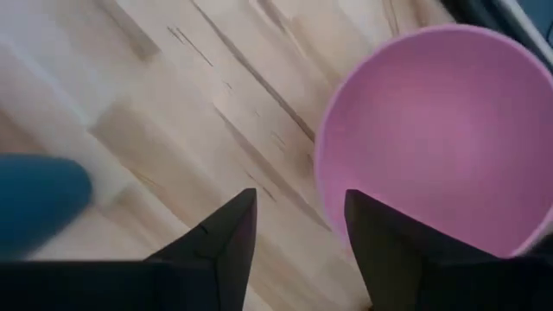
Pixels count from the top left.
Question: How far off is the pink bowl @ (432, 139) from whoever took this picture?
Answer: 230 mm.

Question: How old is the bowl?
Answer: I can't tell the bowl's age from the photo.

Question: Measure the straight-line distance from pixel (391, 170) to the pink bowl @ (432, 139).
Answer: 41 mm.

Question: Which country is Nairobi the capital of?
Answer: Nairobi is the capital of Kenya.

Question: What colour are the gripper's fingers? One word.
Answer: Black

Question: Guess how far pixel (391, 170) is from the lens.
Answer: 233 mm.

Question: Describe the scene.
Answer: A pink bowl sits on a light wooden surface, with two black gripper fingers near its rim. A rounded teal-blue object is partly visible at the left edge, and something dark is in the top right corner.

Question: Can you tell how far pixel (220, 44) is from the camera?
Answer: 219 mm.

